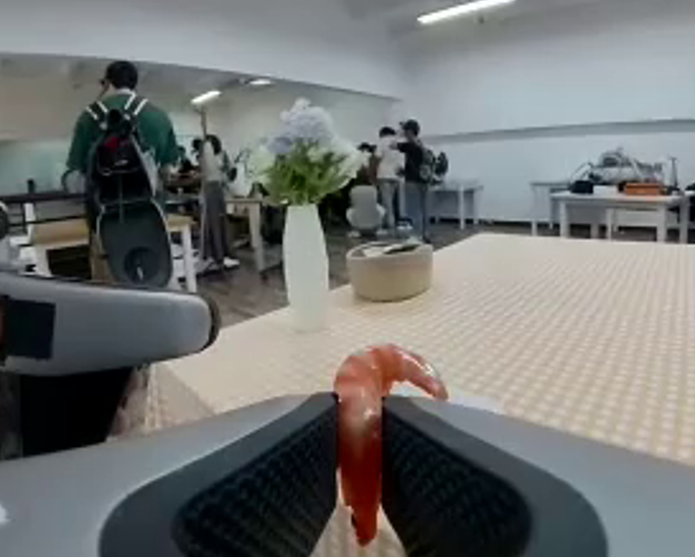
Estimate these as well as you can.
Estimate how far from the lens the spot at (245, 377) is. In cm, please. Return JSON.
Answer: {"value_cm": 51.9}
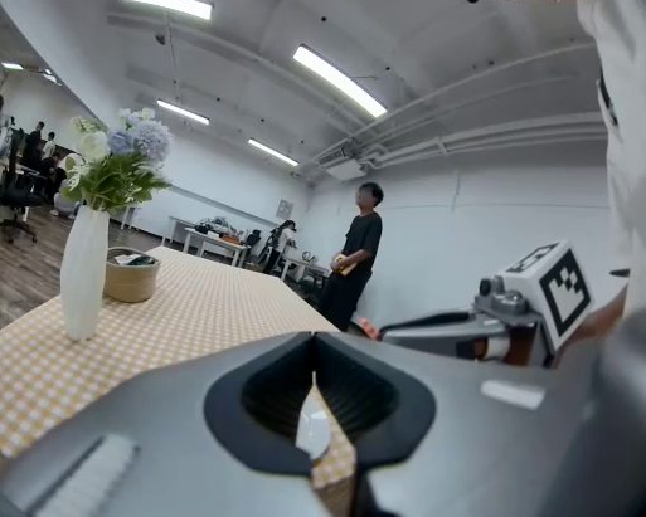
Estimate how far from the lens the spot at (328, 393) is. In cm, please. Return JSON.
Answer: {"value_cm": 9.7}
